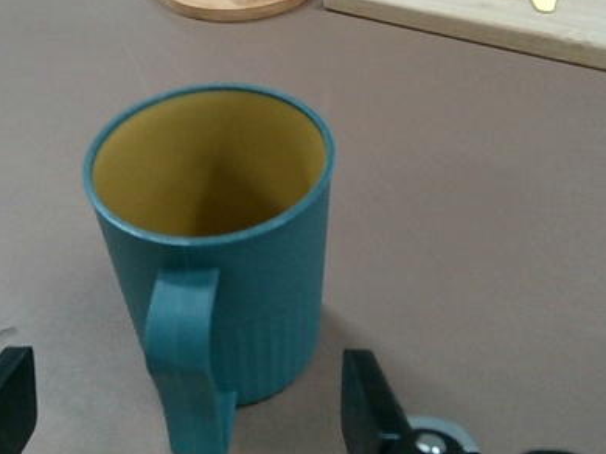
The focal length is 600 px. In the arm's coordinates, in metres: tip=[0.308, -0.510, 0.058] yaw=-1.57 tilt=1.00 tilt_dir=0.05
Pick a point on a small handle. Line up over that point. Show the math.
Small handle: at (181, 310)
Where the gripper would land: (187, 390)
Error right in the image ≈ -0.001 m
Error up in the image ≈ 0.015 m
Image right, in the arm's axes = (cos(yaw), sin(yaw)) = (cos(-1.57), sin(-1.57)) = (0.001, -1.000)
Image up, in the arm's axes = (-sin(yaw), cos(yaw)) = (1.000, 0.001)
Move = error right × image right + error up × image up = -0.001 × (0.001, -1.000) + 0.015 × (1.000, 0.001) = (0.015, 0.001) m
New position = tip + move = (0.308, -0.510) + (0.015, 0.001) = (0.323, -0.509) m
Distance to move = √(0.015² + 0.001²) = 0.015 m
Lined up already (within 0.02 m)? 0.015 < 0.02, so yes
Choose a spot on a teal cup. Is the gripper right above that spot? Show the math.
Teal cup: at (208, 179)
Where the gripper would land: (187, 390)
Error right in the image ≈ 0.003 m
Error up in the image ≈ 0.107 m
Image right, in the arm's axes = (cos(yaw), sin(yaw)) = (cos(-1.57), sin(-1.57)) = (0.001, -1.000)
Image up, in the arm's axes = (-sin(yaw), cos(yaw)) = (1.000, 0.001)
Move = error right × image right + error up × image up = 0.003 × (0.001, -1.000) + 0.107 × (1.000, 0.001) = (0.107, -0.003) m
New position = tip + move = (0.308, -0.510) + (0.107, -0.003) = (0.415, -0.513) m
Distance to move = √(0.107² + (-0.003)²) = 0.107 m
Lined up (within 0.02 m)? 0.107 ≥ 0.02, so no
